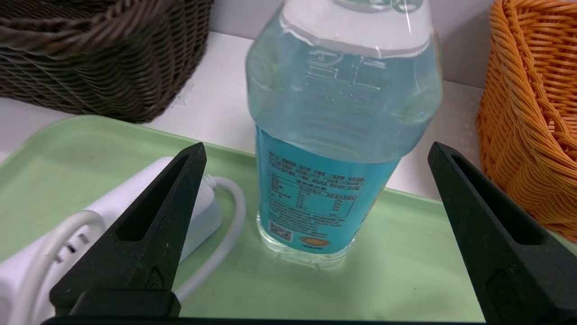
### Is the blue label at column 316, row 202 more distant from the camera than 5.6 cm?
Yes.

### Is the dark basket at column 103, row 58 more distant from the camera than 10 cm?
Yes.

### Is point column 291, row 212 more distant from the camera than 25 cm?
No.

### Is point column 15, row 114 more distant from the camera than 55 cm?
No.

### Is point column 353, row 273 more distant from the camera than 30 cm?
No.

